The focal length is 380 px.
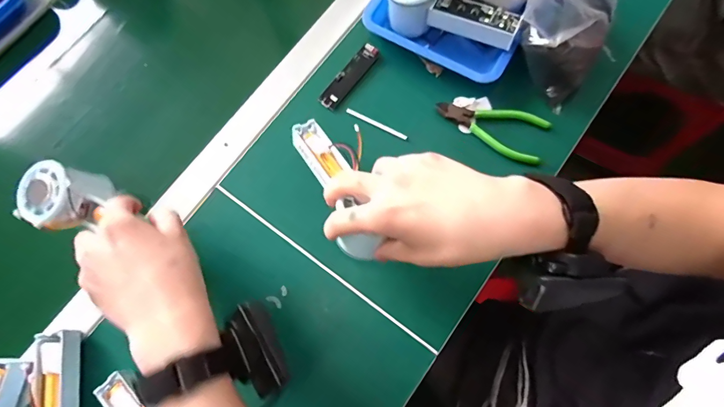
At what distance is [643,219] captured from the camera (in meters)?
0.290

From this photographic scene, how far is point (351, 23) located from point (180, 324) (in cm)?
36.8

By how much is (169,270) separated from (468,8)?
15.36 inches

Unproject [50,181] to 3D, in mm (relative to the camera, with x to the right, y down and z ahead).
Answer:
(-287, -20, 354)

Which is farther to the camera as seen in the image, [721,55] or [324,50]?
[721,55]

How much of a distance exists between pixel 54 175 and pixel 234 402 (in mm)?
267

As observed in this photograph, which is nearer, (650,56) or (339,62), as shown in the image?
(339,62)

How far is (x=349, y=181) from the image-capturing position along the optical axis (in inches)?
11.75

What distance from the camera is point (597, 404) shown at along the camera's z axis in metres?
0.350

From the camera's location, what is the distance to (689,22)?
0.661 metres

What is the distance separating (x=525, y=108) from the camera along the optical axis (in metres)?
0.450

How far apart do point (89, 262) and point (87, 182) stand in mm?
148

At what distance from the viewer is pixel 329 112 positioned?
1.485 feet

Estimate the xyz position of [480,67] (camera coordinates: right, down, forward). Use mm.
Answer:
(144, -165, 465)

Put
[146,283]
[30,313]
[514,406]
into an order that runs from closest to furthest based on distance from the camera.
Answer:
[146,283], [514,406], [30,313]

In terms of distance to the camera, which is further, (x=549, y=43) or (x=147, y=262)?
(x=549, y=43)

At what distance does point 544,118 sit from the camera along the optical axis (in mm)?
441

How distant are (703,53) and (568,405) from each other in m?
0.658

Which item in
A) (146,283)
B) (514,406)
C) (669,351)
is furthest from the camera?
(514,406)

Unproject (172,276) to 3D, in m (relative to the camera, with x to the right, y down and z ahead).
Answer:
(-0.141, 0.055, 0.287)

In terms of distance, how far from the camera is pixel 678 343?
36.3cm

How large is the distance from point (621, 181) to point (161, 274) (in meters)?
0.369

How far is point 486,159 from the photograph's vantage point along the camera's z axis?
1.437 feet
